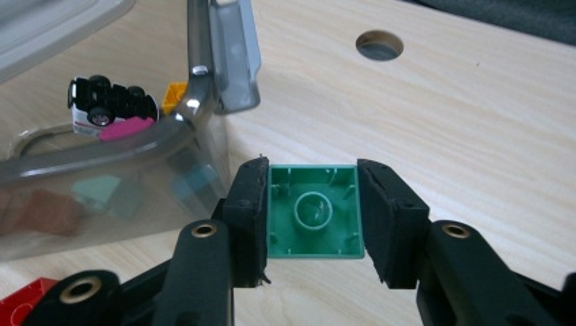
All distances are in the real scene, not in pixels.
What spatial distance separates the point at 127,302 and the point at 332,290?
0.531 ft

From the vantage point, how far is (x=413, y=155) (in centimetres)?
24.5

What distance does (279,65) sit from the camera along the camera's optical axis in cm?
30.5

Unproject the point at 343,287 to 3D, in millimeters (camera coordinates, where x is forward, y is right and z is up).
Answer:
(198, 37, -84)

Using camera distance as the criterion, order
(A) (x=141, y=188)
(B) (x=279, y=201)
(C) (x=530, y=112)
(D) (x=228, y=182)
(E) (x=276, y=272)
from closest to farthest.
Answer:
(B) (x=279, y=201) < (A) (x=141, y=188) < (E) (x=276, y=272) < (D) (x=228, y=182) < (C) (x=530, y=112)

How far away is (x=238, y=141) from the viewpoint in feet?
0.857

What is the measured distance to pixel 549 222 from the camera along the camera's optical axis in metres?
0.212

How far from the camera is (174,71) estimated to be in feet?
1.016

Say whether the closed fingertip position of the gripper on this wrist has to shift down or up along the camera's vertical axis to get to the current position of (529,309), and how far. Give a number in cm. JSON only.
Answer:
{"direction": "down", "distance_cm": 1.7}

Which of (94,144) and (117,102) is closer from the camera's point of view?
(94,144)

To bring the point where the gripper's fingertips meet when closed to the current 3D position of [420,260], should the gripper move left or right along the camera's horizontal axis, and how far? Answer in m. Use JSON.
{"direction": "right", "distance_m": 0.024}

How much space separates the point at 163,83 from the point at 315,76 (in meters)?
0.156

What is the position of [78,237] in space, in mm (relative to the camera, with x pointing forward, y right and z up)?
(195, -139, -49)

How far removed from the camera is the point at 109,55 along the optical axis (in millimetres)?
330

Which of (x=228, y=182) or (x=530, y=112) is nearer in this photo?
(x=228, y=182)

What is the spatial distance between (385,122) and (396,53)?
10.3 cm

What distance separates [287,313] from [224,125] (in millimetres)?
164

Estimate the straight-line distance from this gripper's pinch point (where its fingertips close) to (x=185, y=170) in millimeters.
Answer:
68

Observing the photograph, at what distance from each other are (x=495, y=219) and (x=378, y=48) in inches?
8.14

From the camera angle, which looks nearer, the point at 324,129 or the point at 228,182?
the point at 228,182

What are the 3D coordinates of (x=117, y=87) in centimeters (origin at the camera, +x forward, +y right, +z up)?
(24.9, -14.4, 6.4)

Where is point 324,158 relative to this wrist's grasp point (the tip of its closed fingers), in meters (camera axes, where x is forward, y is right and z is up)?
(0.136, 0.022, 0.010)

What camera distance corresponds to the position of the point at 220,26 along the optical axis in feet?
0.504

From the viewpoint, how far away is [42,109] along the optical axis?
0.963 feet

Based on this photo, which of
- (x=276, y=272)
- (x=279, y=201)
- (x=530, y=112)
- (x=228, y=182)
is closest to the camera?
(x=279, y=201)

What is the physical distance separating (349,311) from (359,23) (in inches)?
11.59

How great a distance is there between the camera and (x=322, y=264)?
0.677 feet
